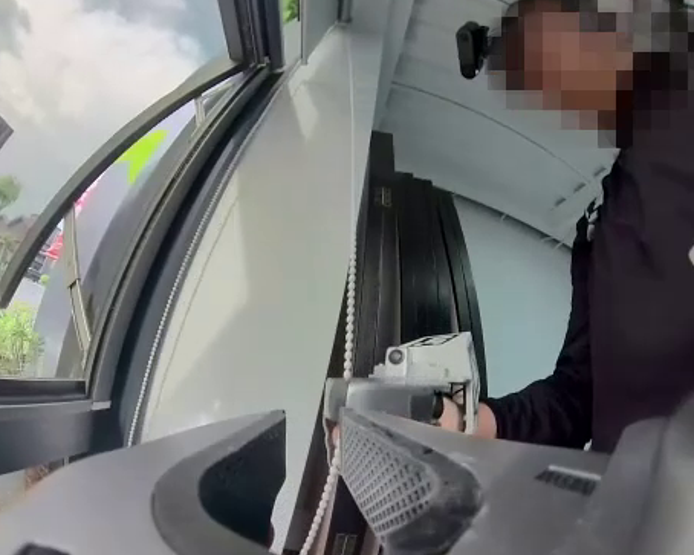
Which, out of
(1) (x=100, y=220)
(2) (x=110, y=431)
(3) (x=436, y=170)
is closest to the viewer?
(2) (x=110, y=431)

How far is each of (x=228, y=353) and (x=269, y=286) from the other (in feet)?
0.365

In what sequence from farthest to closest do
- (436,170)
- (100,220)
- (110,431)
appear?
(436,170) → (100,220) → (110,431)

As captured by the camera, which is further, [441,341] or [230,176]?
[230,176]

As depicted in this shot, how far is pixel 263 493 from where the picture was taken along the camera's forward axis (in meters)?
0.073

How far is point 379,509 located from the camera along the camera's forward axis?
69 millimetres

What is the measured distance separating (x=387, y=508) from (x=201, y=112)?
614 mm

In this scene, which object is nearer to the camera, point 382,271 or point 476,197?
point 382,271

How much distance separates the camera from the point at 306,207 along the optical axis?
376 millimetres

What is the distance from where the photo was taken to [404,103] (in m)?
1.443

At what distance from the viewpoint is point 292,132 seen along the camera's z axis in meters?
0.444

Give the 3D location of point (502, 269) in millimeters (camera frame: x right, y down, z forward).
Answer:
(1286, -85, 1795)

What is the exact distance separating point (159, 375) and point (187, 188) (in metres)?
0.291

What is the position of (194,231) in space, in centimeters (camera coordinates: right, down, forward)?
(-23.4, -7.8, 31.2)

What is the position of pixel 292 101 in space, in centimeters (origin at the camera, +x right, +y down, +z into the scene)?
(-11.6, -43.4, 49.0)

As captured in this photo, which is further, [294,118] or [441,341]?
[294,118]

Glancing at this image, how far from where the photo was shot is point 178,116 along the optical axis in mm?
454

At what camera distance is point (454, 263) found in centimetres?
60.5

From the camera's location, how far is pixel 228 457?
57mm

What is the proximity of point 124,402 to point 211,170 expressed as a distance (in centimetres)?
38.9

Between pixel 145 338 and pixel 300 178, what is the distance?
14.20 inches

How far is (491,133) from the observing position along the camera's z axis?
4.842 ft

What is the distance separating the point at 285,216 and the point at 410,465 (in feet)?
1.191
